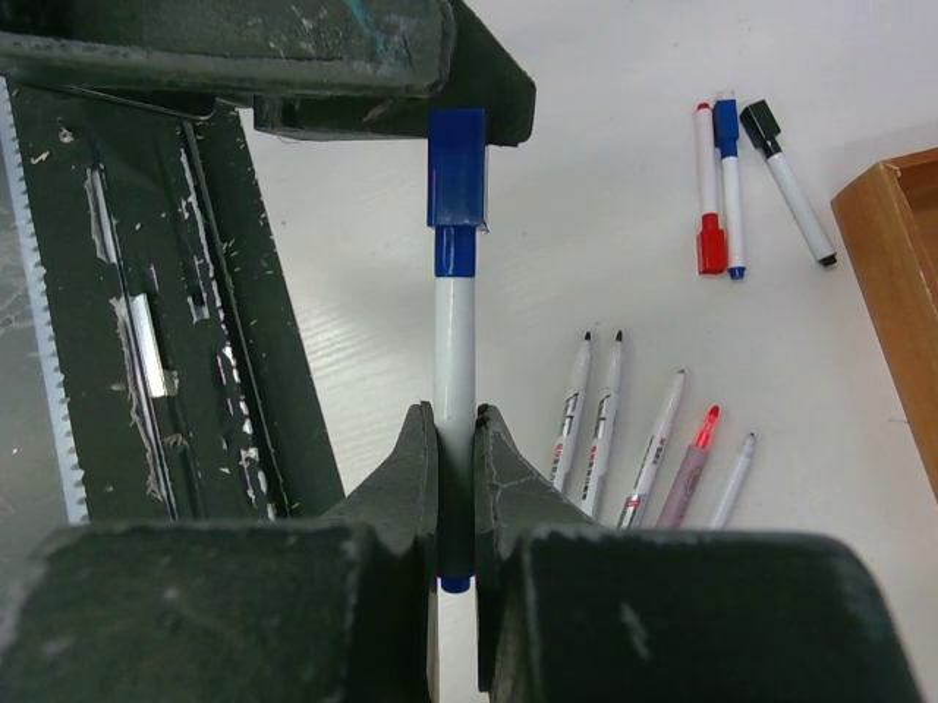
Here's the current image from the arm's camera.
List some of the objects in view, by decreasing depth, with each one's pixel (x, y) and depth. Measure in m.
- white marker pen: [726, 119], 0.331 m
- white marker pen: [758, 120], 0.330 m
- red whiteboard marker: [711, 246], 0.322 m
- white marker pen: [564, 444], 0.315 m
- white marker pen: [600, 453], 0.312 m
- pink highlighter pen: [680, 495], 0.303 m
- brown wooden box: [887, 218], 0.283 m

